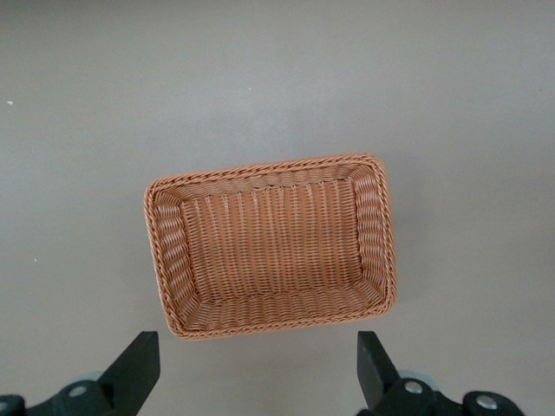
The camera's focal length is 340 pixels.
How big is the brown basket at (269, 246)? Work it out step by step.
Physical size ~ 33.7 cm
Edges: (153, 261), (391, 232)
Apparent size = sqrt((391 - 153)**2 + (261 - 232)**2) = 240 px
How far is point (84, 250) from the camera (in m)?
0.53
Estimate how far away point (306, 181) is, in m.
0.52
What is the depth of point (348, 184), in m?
0.53
